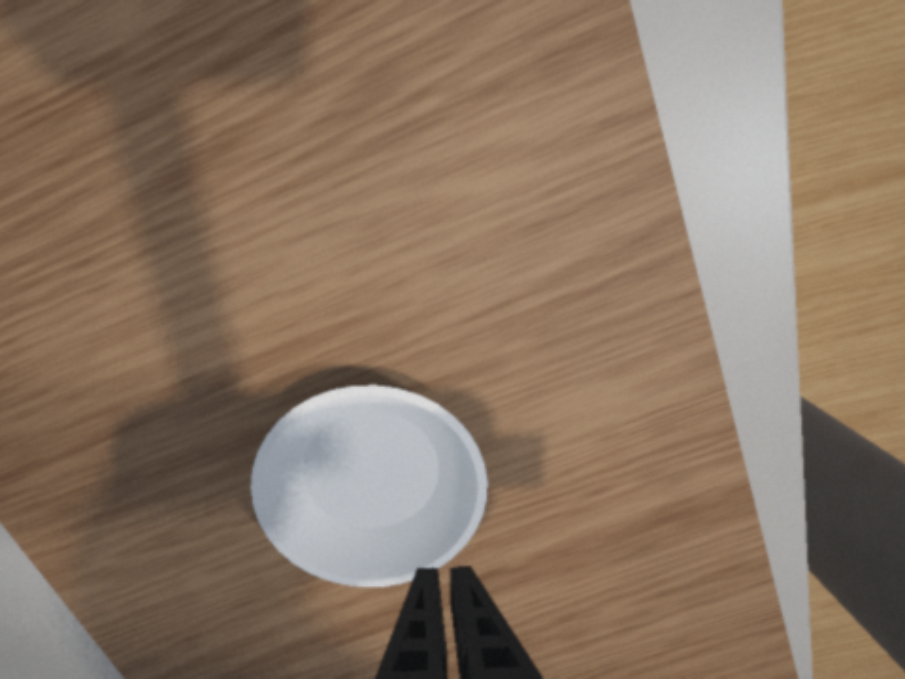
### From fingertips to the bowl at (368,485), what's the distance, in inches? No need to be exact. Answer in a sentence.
The bowl at (368,485) lies roughly 3in from the fingertips.

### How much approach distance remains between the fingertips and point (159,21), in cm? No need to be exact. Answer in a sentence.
Point (159,21) lies ahead of the gripper tips, along the gripper axis, by 8cm.

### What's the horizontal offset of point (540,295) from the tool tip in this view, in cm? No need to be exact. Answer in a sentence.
Laterally, point (540,295) lies away from the gripper tips by 4cm to the right.

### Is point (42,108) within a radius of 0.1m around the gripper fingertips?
no

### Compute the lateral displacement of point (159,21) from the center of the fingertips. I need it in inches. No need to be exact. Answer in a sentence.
The side offset from the fingertips to point (159,21) works out to 3in to the left.

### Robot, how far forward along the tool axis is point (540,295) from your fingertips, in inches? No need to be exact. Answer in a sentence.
Ignoring sideways offset, point (540,295) is ahead of the fingertips along the gripper's pointing direction by 3in.

